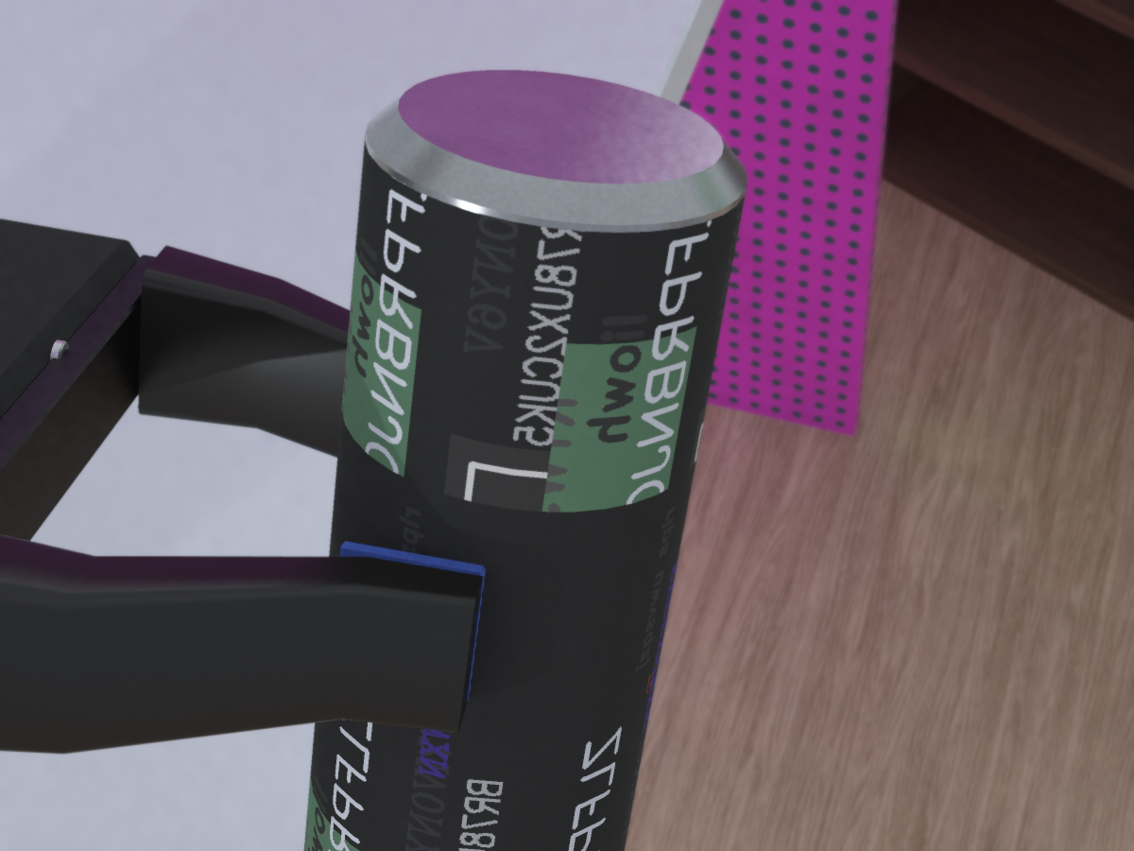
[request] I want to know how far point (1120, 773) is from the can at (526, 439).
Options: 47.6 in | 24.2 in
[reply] 47.6 in
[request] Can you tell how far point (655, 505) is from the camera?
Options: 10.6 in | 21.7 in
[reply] 10.6 in
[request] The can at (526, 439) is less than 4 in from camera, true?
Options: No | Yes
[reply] No
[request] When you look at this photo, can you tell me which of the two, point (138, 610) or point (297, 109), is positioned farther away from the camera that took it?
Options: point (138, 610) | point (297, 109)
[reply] point (297, 109)
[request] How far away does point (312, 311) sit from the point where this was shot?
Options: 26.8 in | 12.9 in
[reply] 12.9 in
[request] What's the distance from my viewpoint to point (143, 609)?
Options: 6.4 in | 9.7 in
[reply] 9.7 in
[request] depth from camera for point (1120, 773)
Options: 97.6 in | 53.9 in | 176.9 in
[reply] 53.9 in
